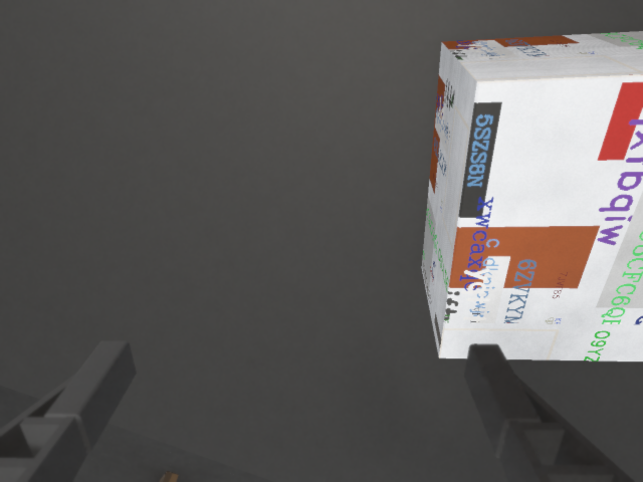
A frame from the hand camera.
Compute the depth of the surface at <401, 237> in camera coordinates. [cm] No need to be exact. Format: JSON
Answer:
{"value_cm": 31}
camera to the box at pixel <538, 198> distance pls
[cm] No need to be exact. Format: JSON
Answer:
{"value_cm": 19}
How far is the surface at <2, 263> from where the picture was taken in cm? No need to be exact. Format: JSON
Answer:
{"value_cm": 35}
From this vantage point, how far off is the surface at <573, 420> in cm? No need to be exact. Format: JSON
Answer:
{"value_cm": 41}
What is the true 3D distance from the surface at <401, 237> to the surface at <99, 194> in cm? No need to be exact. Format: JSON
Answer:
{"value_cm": 22}
